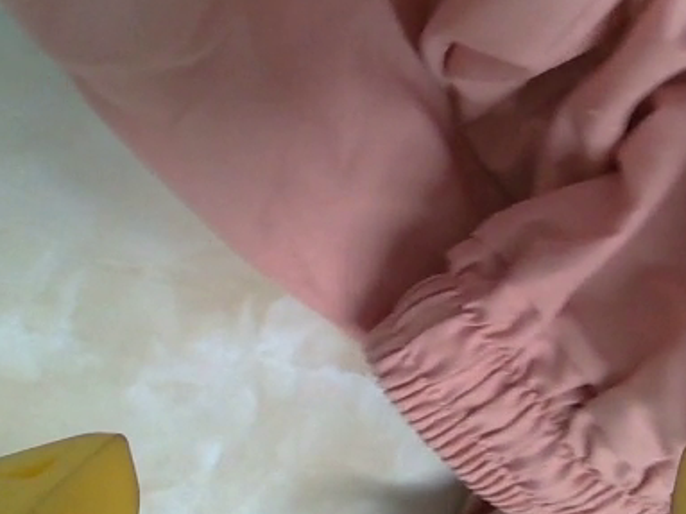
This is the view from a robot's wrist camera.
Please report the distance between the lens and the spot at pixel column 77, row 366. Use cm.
16.1cm from the camera.
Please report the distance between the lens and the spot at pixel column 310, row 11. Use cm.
17.0cm from the camera.
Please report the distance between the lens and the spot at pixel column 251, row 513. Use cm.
18.0cm from the camera.
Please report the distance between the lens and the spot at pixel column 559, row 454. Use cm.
16.1cm from the camera.
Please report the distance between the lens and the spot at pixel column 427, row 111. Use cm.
17.6cm from the camera.
